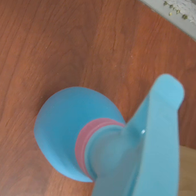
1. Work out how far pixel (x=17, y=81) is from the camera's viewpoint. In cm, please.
~22.1 centimetres.
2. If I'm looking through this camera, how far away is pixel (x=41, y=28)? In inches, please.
~9.1 inches.
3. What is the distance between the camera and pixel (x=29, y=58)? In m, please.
~0.226 metres.
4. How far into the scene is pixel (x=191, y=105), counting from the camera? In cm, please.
~33.1 centimetres.
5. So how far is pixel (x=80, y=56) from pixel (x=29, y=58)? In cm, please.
~6.4 centimetres.
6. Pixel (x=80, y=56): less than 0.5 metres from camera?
Yep.
